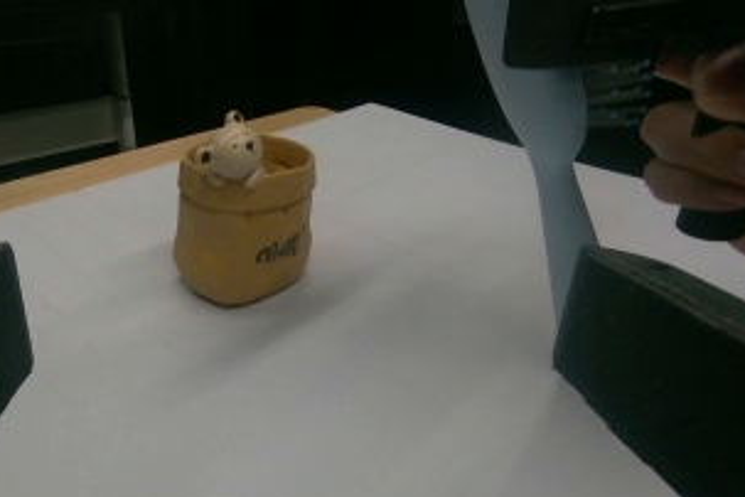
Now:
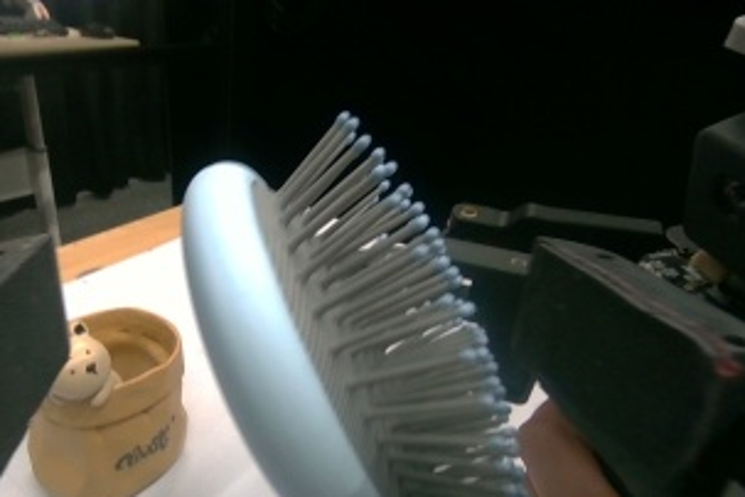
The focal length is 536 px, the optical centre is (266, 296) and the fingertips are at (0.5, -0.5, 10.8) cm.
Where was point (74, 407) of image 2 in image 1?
[229, 188]
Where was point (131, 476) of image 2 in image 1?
[267, 273]
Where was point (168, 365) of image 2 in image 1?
[305, 169]
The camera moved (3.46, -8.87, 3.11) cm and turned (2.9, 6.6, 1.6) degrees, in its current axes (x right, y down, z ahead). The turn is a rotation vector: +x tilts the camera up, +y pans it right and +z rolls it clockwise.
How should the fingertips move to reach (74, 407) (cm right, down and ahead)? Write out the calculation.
In image 1: (229, 188)
Lens distortion: small
With the camera's turn undone = (229, 188) rotated by (-2.9, -6.6, -1.6) degrees = (164, 217)
Shift in y = 217 - 407 = -190 px
Pixels from centre = 217 - 296 = -79 px
Depth = (focal length * move down - pixels from centre * move ahead) / shift = (536 * (-8.87) - (-79) * 3.11) / (-190) = (-4754.32 - (-245.69)) / (-190) = -4508.63 / (-190) = 23.7 cm
Right of the camera = (x - centre x) * depth / focal length = (74 - 266) * 23.7 / 536 = -8.5 cm
Down from the camera = (y - centre y) * depth / focal length = (407 - 296) * 23.7 / 536 = 4.9 cm
From the fingertips = (right, down, depth) - fingertips = (-8.5, 4.9, 23.7) - (0.5, -0.5, 10.8) = (-9.0, 5.4, 12.9) cm
If I closed now, would that point be between the fingertips? no
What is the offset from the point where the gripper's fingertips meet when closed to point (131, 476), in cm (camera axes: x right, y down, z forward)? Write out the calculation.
In image 1: (267, 273)
Lens distortion: small
With the camera's turn undone = (267, 273) rotated by (-2.9, -6.6, -1.6) degrees = (205, 301)
Shift in y = 301 - 476 = -175 px
Pixels from centre = 301 - 296 = 5 px
Depth = (focal length * move down - pixels from centre * move ahead) / shift = (536 * (-8.87) - 5 * 3.11) / (-175) = (-4754.32 - 15.55) / (-175) = -4769.87 / (-175) = 27.3 cm
Right of the camera = (x - centre x) * depth / focal length = (131 - 266) * 27.3 / 536 = -6.9 cm
Down from the camera = (y - centre y) * depth / focal length = (476 - 296) * 27.3 / 536 = 9.2 cm
From the fingertips = (right, down, depth) - fingertips = (-6.9, 9.2, 27.3) - (0.5, -0.5, 10.8) = (-7.4, 9.7, 16.5) cm
If I closed now, would that point be between the fingertips? no
